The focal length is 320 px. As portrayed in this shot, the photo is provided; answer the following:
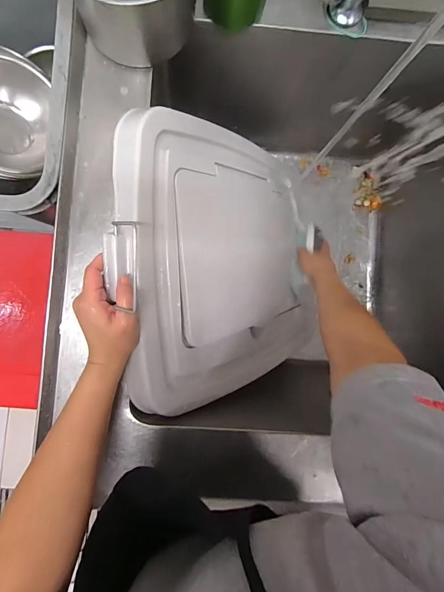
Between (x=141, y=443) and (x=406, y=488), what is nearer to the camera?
(x=406, y=488)

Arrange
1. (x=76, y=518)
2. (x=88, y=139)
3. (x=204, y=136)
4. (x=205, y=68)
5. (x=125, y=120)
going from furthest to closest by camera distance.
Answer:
(x=205, y=68)
(x=204, y=136)
(x=88, y=139)
(x=125, y=120)
(x=76, y=518)

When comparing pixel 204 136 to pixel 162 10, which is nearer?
pixel 162 10

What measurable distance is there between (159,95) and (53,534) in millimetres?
557

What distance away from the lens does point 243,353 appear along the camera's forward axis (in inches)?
20.46

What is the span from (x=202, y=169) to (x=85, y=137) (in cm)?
15.6

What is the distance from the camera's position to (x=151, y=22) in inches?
12.94

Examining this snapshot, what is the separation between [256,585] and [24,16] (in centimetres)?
79.6

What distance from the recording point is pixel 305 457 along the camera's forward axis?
16.30 inches

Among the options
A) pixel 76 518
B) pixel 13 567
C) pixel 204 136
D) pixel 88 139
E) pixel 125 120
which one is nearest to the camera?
pixel 13 567

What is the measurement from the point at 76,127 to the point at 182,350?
30.9 centimetres

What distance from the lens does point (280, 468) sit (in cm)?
41.5

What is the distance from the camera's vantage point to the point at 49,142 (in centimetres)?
35.6

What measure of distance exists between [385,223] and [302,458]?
57.7cm

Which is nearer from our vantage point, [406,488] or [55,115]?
[406,488]

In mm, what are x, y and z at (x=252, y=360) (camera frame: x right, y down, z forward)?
(46, 99, 535)

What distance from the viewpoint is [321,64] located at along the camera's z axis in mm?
493

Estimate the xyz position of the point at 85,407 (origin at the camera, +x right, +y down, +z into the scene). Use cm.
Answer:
(-13.5, 10.7, 32.1)

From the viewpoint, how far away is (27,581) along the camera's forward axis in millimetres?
264

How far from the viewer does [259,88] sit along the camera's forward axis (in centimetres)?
53.3

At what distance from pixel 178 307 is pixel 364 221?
1.973 feet

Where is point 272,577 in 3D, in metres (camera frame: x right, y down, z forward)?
(0.030, 0.171, 0.224)

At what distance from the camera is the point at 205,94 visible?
54.0 cm
